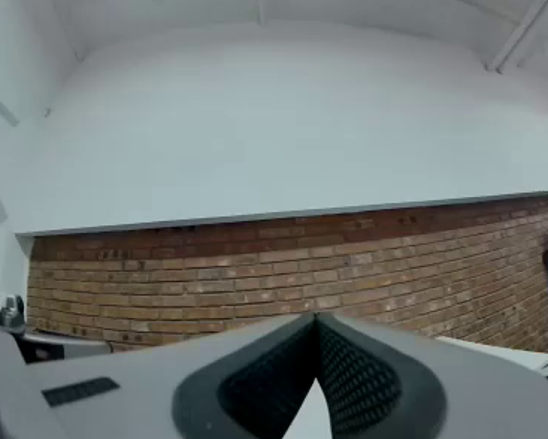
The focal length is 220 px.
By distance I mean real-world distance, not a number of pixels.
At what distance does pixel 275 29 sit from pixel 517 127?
2125mm

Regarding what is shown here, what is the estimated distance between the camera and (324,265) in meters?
1.022

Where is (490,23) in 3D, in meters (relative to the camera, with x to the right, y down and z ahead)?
(2.009, -1.959, 1.091)

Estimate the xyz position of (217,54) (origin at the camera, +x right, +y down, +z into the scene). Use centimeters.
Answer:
(-44.3, -113.9, 137.8)

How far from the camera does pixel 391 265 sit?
98.9cm

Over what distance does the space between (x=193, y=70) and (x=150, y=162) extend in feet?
2.366

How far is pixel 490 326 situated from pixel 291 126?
60.69 inches

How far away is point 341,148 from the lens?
1058 mm

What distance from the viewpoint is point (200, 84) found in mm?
1279

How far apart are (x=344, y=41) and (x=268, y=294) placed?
184.3cm

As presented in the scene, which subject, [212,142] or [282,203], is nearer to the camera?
[282,203]

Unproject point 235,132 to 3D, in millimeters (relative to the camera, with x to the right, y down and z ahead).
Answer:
(-210, -446, 1131)

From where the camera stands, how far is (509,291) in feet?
2.760

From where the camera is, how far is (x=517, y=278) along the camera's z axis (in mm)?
855

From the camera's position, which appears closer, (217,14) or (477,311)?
(477,311)

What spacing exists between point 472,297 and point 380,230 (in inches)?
25.38

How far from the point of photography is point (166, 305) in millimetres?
1019

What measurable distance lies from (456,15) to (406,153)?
178.3 cm

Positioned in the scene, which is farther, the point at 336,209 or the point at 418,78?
the point at 418,78

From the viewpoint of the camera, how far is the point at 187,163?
1089 millimetres

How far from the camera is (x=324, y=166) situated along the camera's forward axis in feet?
3.384
